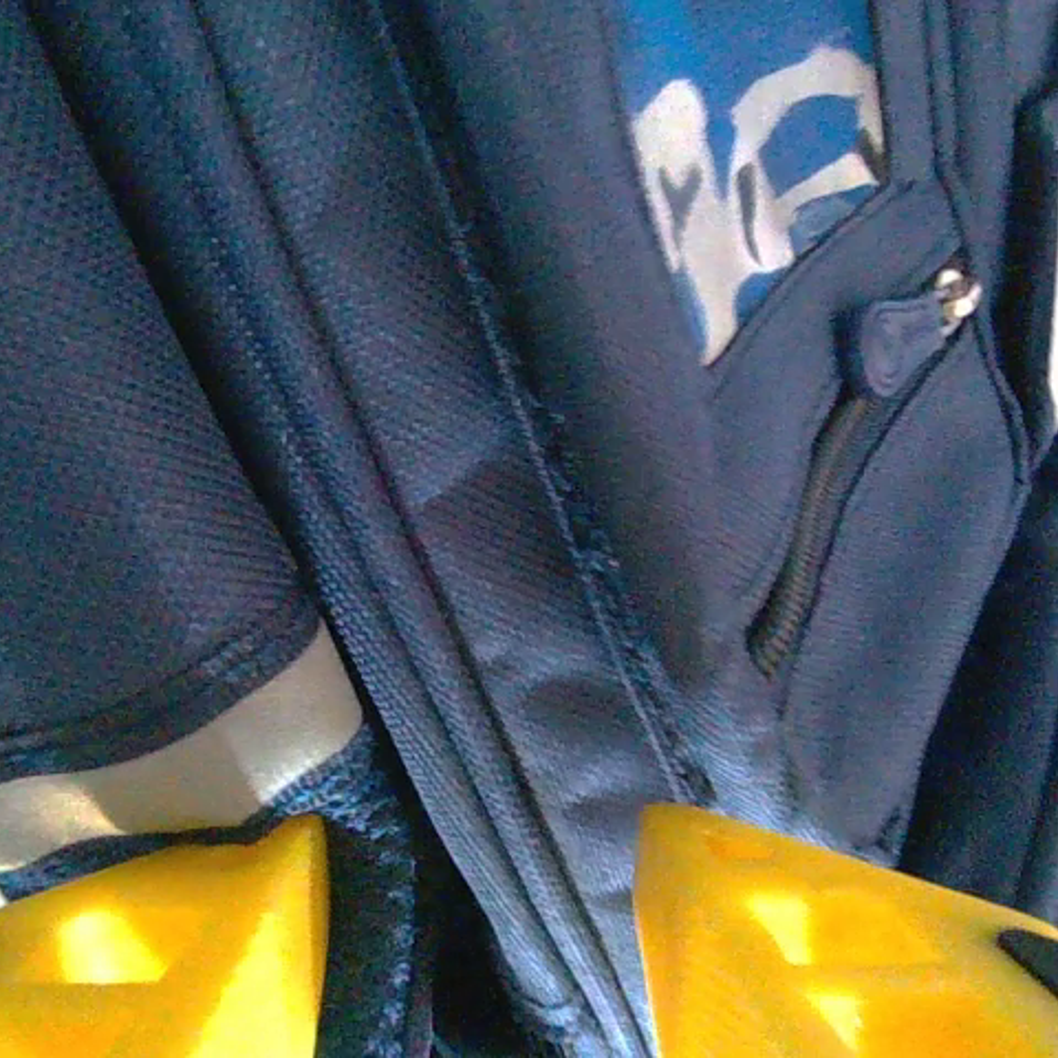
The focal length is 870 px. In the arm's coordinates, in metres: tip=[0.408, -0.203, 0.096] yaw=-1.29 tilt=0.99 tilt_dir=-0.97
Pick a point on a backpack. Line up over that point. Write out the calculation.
Backpack: at (294, 417)
Where the gripper would land: (484, 845)
Error right in the picture: about -0.019 m
Error up in the picture: about 0.047 m
Picture right, in the arm's axes = (cos(yaw), sin(yaw)) = (cos(-1.29), sin(-1.29)) = (0.277, -0.961)
Picture up, in the arm's axes = (-sin(yaw), cos(yaw)) = (0.961, 0.277)
Move = error right * picture right + error up * picture up = -0.019 * (0.277, -0.961) + 0.047 * (0.961, 0.277) = (0.040, 0.031) m
Goal = tip + move = (0.408, -0.203) + (0.040, 0.031) = (0.448, -0.172) m
Distance to move = sqrt(0.040^2 + 0.031^2) = 0.051 m
Lined up before moving (within 0.02 m)? 0.051 >= 0.02, so no
